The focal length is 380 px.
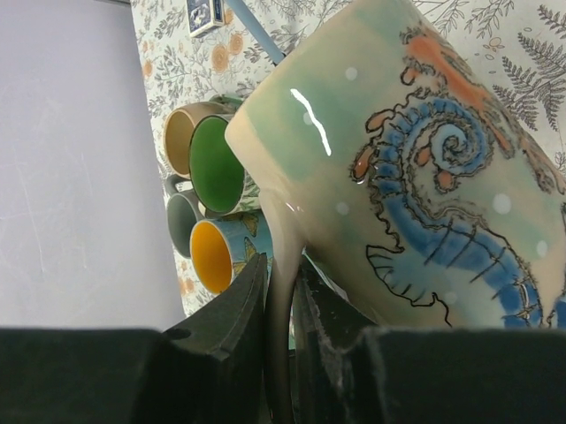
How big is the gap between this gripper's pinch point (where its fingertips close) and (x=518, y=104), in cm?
25.2

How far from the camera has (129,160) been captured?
0.75m

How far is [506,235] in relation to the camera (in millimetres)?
108

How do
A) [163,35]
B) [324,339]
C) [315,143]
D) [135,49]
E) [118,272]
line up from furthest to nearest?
[135,49] → [118,272] → [163,35] → [315,143] → [324,339]

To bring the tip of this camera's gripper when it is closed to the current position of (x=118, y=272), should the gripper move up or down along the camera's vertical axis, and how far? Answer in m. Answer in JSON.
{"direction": "down", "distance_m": 0.095}

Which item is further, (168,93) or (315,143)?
(168,93)

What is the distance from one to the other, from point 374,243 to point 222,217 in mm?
324

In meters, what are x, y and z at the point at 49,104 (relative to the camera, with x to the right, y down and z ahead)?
(-0.403, -0.186, 0.657)

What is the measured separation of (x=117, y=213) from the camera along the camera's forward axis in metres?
0.72

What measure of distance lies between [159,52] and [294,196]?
64.5 cm

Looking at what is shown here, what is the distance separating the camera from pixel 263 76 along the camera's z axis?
48.7 cm

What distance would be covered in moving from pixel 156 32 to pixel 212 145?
362 millimetres

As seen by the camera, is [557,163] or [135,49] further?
[135,49]

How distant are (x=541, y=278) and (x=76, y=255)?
71.7cm

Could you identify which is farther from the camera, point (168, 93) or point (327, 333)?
point (168, 93)

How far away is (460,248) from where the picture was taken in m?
0.11

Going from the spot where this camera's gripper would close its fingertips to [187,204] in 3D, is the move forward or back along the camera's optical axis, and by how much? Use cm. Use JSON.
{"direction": "forward", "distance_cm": 36.4}

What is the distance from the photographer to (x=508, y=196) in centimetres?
10.9

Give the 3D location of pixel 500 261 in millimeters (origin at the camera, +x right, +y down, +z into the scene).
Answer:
(62, 14, 107)

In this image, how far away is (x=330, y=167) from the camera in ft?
0.36

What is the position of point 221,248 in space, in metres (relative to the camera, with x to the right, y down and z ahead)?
(-0.071, 0.043, 0.442)

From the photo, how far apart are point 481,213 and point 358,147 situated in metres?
0.04

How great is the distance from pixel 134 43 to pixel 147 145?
0.20 metres

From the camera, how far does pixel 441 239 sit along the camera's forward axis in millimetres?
107

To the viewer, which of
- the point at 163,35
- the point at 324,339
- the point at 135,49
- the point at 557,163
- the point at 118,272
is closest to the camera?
the point at 324,339

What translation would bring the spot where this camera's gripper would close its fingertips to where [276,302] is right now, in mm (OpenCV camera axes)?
(-1, 7, -36)

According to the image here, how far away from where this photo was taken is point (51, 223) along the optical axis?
2.125ft
